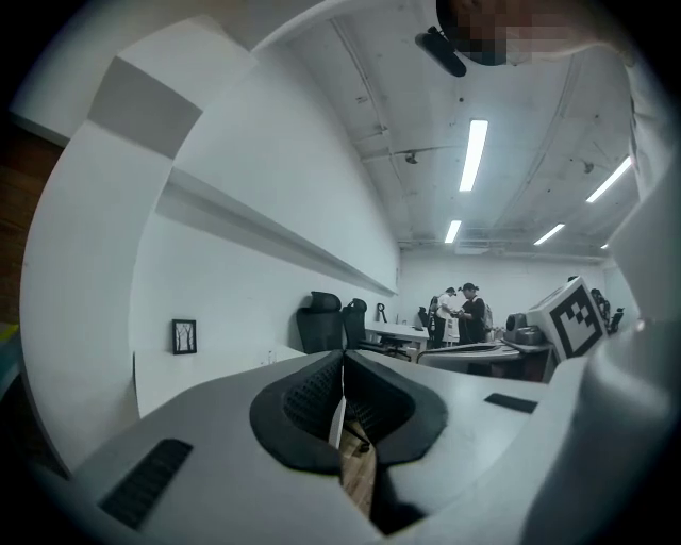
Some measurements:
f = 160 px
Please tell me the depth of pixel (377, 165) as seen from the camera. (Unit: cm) 215.0 centimeters, roughly.
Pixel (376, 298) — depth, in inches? It's about 122.5 inches away.
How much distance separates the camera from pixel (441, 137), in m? 1.446 meters or so.
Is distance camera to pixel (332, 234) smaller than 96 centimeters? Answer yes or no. No.
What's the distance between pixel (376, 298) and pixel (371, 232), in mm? 1366 millimeters
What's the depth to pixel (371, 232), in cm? The camera is 239.1 centimeters from pixel (371, 232).
